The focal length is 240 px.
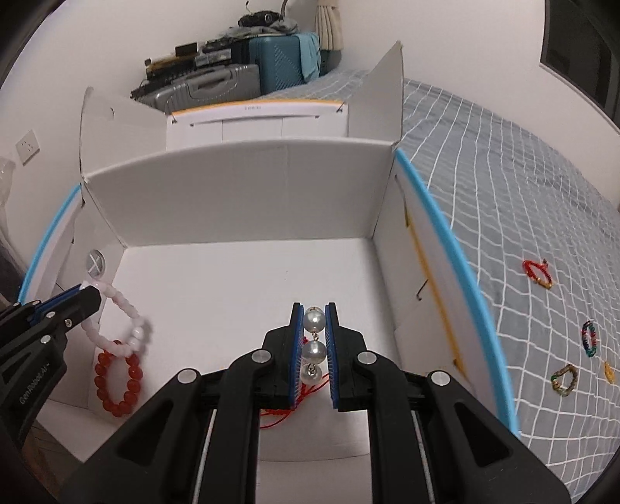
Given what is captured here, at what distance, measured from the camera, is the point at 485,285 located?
0.239 meters

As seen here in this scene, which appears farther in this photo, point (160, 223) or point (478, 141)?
point (478, 141)

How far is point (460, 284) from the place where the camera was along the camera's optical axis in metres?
0.108

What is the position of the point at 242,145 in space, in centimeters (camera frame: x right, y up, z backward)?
(-6.2, 8.8, -17.8)

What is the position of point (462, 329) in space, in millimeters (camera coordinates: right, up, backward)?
(76, -40, -104)

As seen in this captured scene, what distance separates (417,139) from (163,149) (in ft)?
1.914

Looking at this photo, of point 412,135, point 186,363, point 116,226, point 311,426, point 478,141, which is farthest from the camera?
point 478,141

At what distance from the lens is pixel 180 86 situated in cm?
49.6

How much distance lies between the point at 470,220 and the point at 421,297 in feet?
0.804

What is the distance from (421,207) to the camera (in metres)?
0.149

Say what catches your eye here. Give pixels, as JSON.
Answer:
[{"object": "grey checked sheet", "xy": [523, 186]}, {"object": "red bead bracelet", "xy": [118, 382]}]

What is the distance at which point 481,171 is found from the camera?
1.543 ft

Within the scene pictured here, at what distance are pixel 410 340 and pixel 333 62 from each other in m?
1.352

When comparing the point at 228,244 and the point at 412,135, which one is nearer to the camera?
the point at 228,244

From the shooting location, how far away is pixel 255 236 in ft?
0.853

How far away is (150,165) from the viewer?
174 mm

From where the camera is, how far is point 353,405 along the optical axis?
0.206 feet

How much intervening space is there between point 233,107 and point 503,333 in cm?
52.9
